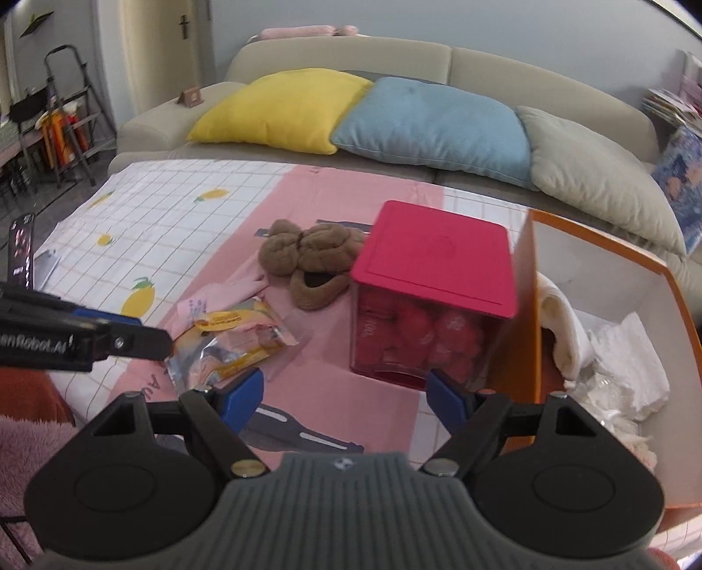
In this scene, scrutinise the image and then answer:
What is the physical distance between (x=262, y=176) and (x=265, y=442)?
1.670 feet

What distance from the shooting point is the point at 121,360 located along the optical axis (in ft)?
0.99

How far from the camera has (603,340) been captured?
29.9 centimetres

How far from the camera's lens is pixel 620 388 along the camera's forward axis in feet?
0.77

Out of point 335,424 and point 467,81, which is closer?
point 335,424

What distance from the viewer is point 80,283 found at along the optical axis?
390mm

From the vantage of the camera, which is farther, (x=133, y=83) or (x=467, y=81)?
(x=133, y=83)

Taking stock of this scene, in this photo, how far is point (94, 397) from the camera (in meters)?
0.27

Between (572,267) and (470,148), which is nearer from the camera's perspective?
(572,267)

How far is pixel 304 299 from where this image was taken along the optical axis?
0.36 meters

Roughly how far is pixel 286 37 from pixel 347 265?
1449 mm

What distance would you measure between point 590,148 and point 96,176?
2.73 metres

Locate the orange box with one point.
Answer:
(522, 307)

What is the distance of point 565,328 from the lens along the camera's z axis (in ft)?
0.75

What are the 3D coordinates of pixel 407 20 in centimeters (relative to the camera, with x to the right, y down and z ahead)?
(26.7, -119.1, 103.4)

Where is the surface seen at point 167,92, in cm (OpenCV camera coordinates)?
(-155.3, -177.2, 216.3)

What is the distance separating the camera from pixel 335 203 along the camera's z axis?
526 mm

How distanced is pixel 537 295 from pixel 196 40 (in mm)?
3421
